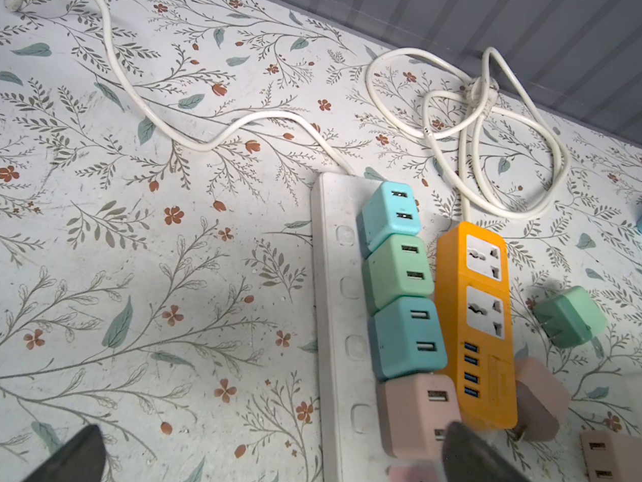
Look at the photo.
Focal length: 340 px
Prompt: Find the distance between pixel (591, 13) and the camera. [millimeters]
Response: 484 millimeters

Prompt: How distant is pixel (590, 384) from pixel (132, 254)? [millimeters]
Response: 414 millimeters

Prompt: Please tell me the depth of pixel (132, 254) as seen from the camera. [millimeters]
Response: 241 millimeters

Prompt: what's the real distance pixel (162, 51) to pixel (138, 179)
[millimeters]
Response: 157 millimeters

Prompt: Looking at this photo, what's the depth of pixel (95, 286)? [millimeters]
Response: 222 millimeters

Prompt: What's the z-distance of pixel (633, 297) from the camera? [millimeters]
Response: 420 millimeters

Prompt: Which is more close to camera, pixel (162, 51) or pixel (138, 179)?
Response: pixel (138, 179)

